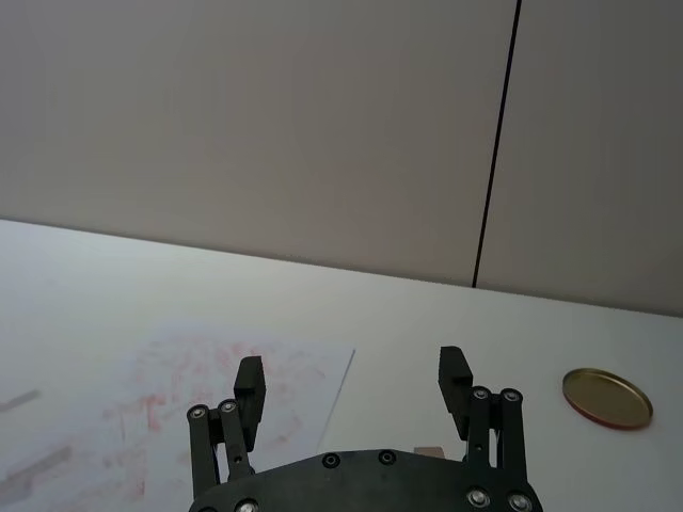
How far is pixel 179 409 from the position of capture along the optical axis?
34.4cm

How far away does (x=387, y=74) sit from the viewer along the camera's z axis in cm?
44.2

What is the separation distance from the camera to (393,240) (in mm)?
526

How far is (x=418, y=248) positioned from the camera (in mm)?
522

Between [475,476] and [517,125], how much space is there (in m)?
0.407

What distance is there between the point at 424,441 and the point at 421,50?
36.7 cm

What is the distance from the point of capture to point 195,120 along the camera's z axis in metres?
0.525

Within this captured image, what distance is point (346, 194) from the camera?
0.516 m

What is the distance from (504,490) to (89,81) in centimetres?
63.6

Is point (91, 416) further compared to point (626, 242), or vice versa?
point (626, 242)

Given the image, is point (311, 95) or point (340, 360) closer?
point (340, 360)

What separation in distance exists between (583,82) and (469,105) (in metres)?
0.106

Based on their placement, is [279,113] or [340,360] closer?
[340,360]

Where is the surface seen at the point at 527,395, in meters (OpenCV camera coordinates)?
(0.163, 0.121, 0.362)

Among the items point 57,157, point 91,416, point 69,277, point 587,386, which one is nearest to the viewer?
point 91,416

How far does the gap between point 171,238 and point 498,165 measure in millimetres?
455

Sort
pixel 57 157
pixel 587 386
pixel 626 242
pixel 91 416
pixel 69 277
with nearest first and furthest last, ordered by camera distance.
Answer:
pixel 91 416 < pixel 587 386 < pixel 626 242 < pixel 69 277 < pixel 57 157

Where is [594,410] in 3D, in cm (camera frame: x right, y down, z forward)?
(21.2, 12.8, 34.5)

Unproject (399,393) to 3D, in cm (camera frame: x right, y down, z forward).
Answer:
(5.2, 11.9, 36.5)

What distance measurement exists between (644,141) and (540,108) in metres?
0.103

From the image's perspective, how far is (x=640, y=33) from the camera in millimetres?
372

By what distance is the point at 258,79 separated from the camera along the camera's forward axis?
1.580ft

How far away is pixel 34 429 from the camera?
32.2 cm
